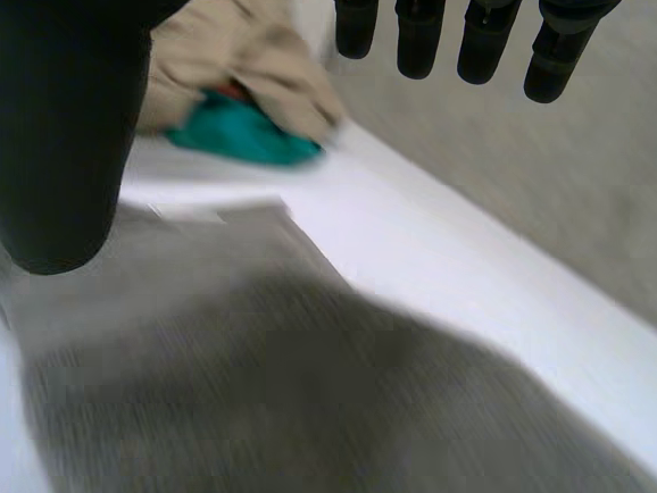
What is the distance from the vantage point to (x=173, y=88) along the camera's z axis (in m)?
0.43

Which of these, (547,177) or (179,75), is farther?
(547,177)

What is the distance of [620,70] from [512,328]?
1.159ft

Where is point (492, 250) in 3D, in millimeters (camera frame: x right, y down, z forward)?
(186, 4, 505)

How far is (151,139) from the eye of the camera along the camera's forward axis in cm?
42.0

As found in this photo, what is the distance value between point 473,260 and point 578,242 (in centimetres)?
19.8

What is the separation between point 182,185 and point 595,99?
0.49m

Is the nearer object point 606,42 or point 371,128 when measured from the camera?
point 606,42

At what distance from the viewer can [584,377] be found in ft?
1.20

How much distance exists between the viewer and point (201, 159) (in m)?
0.42

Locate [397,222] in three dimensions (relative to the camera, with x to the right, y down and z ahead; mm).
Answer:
(72, -26, 466)

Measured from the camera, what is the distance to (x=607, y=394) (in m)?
0.36

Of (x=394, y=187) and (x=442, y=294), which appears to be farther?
(x=394, y=187)

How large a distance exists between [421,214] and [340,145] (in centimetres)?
15.2

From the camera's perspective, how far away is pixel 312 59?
22.79 inches

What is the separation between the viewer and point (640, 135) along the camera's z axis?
502 millimetres

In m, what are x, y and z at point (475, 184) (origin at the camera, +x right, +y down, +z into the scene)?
(0.214, -0.090, 0.646)

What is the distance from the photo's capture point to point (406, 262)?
1.331 feet

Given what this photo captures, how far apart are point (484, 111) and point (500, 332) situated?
0.37 metres

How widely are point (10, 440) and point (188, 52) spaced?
0.40 meters

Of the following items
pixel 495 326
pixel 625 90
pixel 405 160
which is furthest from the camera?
pixel 405 160

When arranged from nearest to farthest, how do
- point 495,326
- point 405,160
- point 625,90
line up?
point 495,326, point 625,90, point 405,160

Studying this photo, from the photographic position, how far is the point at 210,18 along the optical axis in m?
0.50
